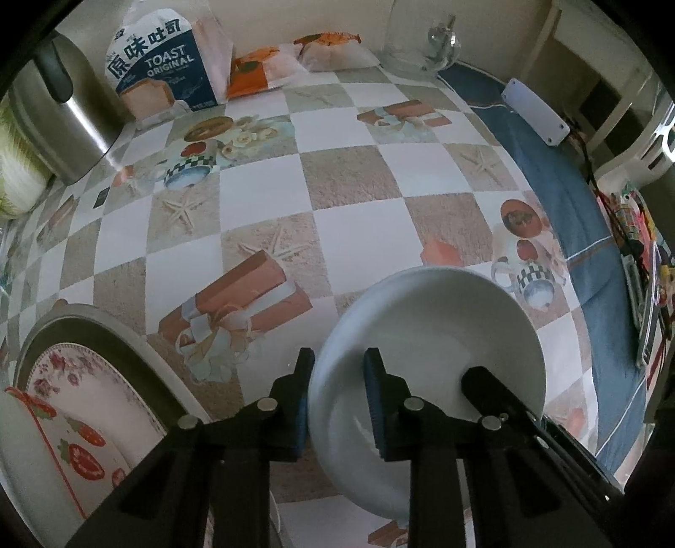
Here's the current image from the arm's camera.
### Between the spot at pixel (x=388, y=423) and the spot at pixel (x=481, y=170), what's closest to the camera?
The spot at pixel (x=388, y=423)

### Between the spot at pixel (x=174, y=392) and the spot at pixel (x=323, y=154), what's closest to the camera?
The spot at pixel (x=174, y=392)

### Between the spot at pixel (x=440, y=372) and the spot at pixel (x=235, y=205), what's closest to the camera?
The spot at pixel (x=440, y=372)

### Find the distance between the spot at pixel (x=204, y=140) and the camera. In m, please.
~0.195 m

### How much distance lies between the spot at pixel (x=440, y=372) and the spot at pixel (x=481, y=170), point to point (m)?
~0.189 m

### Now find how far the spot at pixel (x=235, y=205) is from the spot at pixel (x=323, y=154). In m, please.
~0.081 m

